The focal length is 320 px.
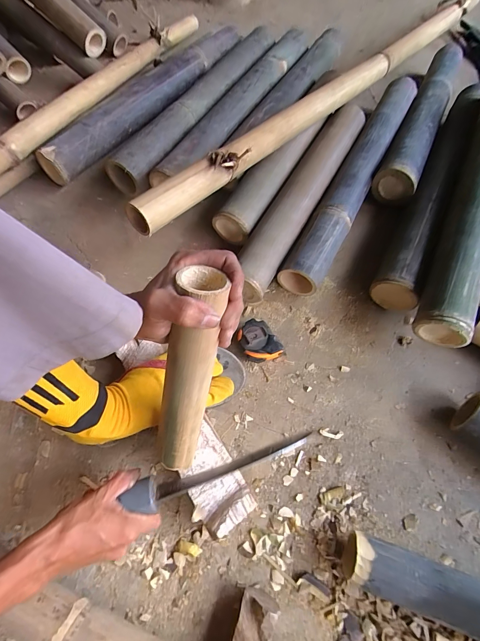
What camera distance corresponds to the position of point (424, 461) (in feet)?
1.481

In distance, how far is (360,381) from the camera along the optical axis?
1.633 ft

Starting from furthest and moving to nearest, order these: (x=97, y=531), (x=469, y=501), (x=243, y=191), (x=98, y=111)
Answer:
(x=98, y=111)
(x=243, y=191)
(x=469, y=501)
(x=97, y=531)

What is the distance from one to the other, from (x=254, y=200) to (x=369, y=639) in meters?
0.628

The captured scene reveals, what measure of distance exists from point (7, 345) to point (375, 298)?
0.496 meters

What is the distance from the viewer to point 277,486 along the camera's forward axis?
0.445 m

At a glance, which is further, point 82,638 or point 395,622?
point 395,622

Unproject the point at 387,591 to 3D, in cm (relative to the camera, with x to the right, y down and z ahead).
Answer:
(16.6, 30.3, 35.5)

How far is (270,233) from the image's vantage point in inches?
20.88

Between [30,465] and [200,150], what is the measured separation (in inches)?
23.56

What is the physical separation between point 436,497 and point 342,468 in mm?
128

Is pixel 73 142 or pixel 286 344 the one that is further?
pixel 73 142

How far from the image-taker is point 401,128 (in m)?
0.608

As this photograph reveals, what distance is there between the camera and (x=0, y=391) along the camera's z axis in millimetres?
246

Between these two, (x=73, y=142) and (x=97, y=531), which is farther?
(x=73, y=142)

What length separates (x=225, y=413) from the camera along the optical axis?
48.5 cm

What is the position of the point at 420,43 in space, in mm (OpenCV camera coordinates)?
(403, -617, 707)

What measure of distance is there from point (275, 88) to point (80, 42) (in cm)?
47.5

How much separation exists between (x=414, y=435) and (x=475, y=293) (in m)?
0.218

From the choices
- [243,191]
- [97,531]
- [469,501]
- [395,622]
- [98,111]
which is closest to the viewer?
[97,531]

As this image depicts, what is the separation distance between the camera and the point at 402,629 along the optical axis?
0.370 metres

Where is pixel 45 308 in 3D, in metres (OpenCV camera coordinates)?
(-0.118, -0.007, 0.192)

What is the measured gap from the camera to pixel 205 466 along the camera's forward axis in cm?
41.2
